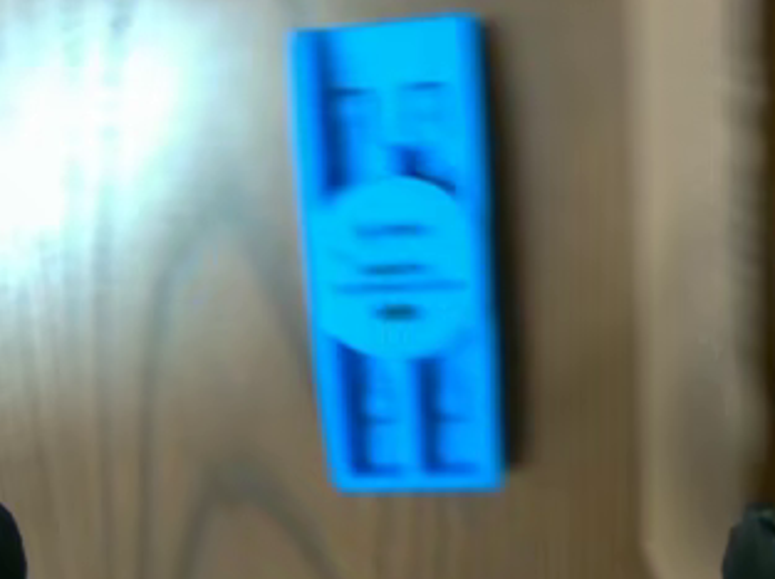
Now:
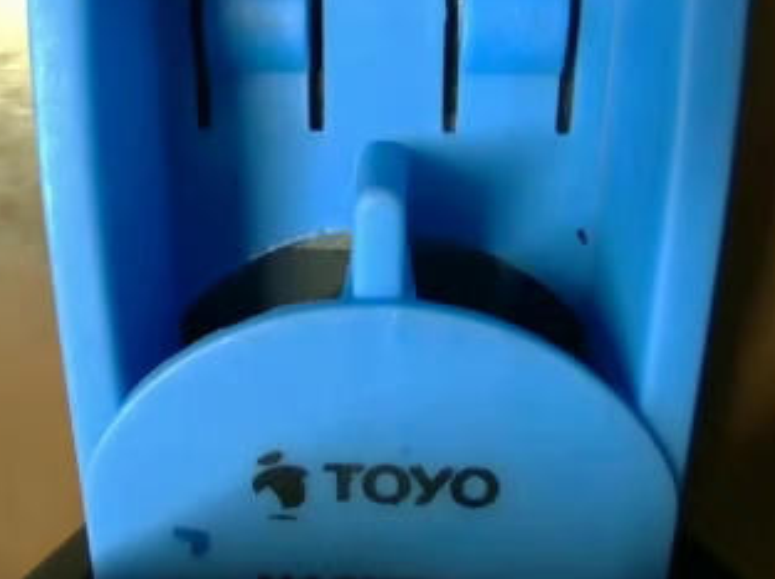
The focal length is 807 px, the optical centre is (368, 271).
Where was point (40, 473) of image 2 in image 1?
[234, 313]
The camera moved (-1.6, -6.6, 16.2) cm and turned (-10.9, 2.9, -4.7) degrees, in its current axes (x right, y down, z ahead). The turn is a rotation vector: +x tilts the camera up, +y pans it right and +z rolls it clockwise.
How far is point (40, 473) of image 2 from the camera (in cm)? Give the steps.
Same point in image 1: (234, 313)
Lens distortion: small
Without the rotation = (234, 313) rotated by (10.9, -2.9, 4.7) degrees = (193, 145)
Disparity in y = 145 - 473 = -328 px
Pixels from centre = 145 - 271 = -126 px
Depth = (focal length × move down - pixels from centre × move ahead) / disparity = (807 × (-6.6) - (-126) × 16.2) / (-328) = (-5326.2 - (-2041.2)) / (-328) = -3285 / (-328) = 10.0 cm
